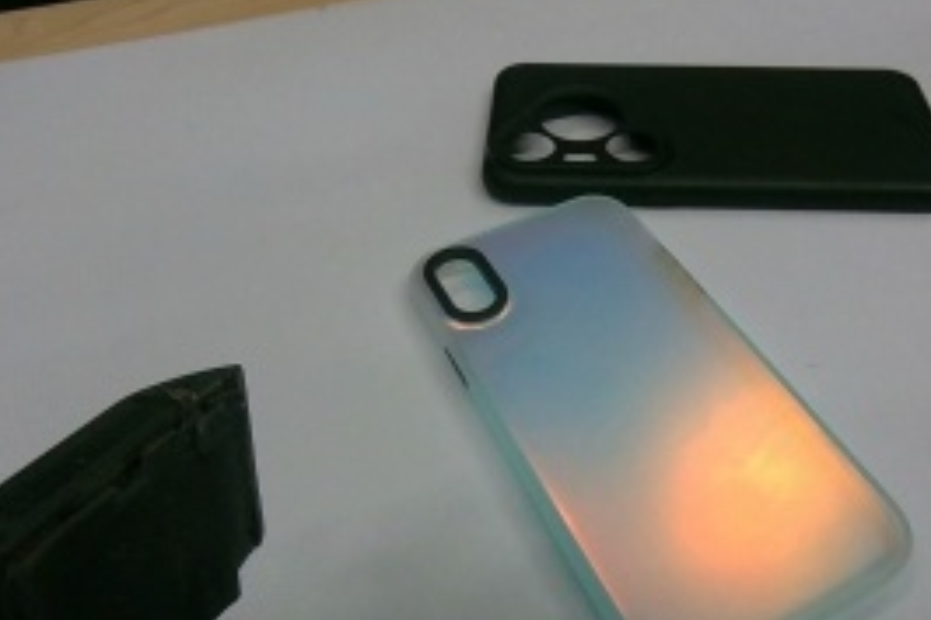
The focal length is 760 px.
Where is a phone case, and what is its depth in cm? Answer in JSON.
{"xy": [726, 530], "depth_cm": 18.4}
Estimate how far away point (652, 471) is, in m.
0.194
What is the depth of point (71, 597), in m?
0.060
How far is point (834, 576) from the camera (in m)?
0.179
